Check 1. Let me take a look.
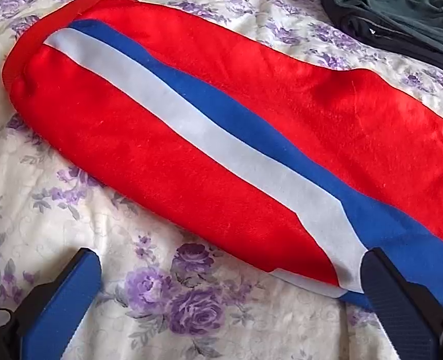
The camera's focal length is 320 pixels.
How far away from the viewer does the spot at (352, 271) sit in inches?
4.7 inches
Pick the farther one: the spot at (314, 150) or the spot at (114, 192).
The spot at (314, 150)
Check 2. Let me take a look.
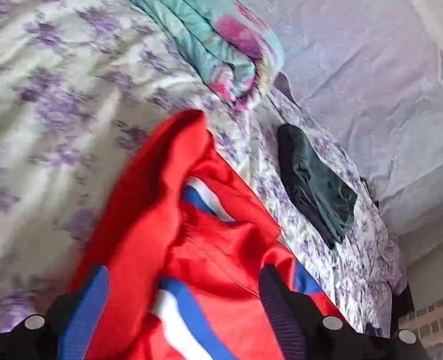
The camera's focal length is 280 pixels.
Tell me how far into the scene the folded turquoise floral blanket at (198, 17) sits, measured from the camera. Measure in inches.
16.2 inches
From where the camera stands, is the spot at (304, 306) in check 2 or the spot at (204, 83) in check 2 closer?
The spot at (304, 306) in check 2
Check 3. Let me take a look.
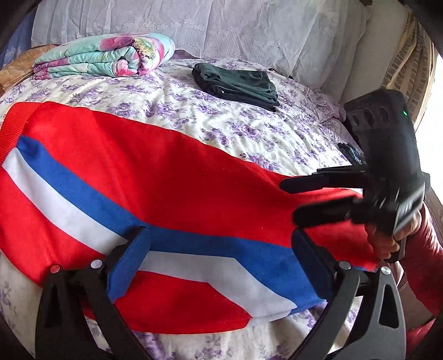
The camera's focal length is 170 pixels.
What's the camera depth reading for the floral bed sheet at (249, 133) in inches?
11.9 inches
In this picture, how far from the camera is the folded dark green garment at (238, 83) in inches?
17.5 inches
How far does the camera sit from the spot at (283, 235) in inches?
5.4 inches
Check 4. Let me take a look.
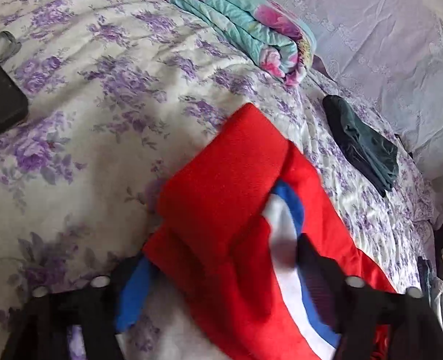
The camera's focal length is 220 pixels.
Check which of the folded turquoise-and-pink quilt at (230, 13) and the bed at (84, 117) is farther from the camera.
The folded turquoise-and-pink quilt
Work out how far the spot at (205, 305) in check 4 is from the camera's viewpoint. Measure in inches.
3.3 inches
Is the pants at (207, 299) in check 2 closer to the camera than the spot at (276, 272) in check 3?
No
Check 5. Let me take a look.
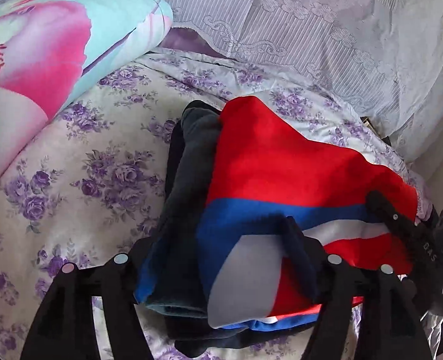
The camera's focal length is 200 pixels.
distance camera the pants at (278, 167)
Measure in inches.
4.4 inches
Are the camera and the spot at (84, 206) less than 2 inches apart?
No
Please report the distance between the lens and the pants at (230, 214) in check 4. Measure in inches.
3.5 inches
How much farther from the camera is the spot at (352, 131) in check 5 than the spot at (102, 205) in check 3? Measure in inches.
9.1 inches
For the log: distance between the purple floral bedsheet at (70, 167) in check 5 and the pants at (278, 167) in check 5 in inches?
6.4 inches
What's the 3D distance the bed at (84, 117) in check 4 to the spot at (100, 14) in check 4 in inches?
7.2 inches
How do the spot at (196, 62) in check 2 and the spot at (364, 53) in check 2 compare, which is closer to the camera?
The spot at (196, 62) in check 2
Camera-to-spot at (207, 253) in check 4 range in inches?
3.4 inches
